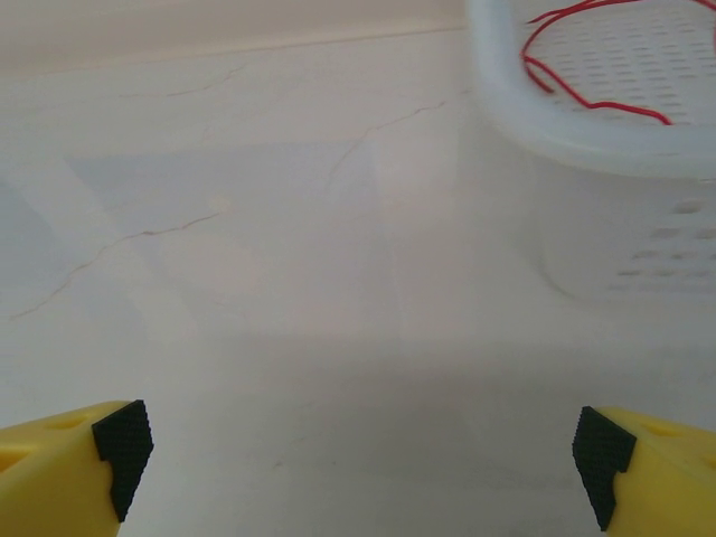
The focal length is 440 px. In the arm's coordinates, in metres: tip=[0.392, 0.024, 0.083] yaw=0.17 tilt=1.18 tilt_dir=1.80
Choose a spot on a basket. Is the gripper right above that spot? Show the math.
Basket: at (657, 172)
Going straight down, the gripper lands at: (391, 504)
Offset right in the image ≈ 0.064 m
Offset up in the image ≈ 0.036 m
Image right, in the arm's axes = (cos(yaw), sin(yaw)) = (cos(0.17), sin(0.17)) = (0.986, 0.169)
Image up, in the arm's axes = (-sin(yaw), cos(yaw)) = (-0.169, 0.986)
Move = offset right * image right + offset up * image up = 0.064 * (0.986, 0.169) + 0.036 * (-0.169, 0.986) = (0.057, 0.046) m
New position = tip + move = (0.392, 0.024) + (0.057, 0.046) = (0.449, 0.070) m
Length of the move = sqrt(0.057^2 + 0.046^2) = 0.073 m
Lined up (within 0.02 m)? 0.073 >= 0.02, so no
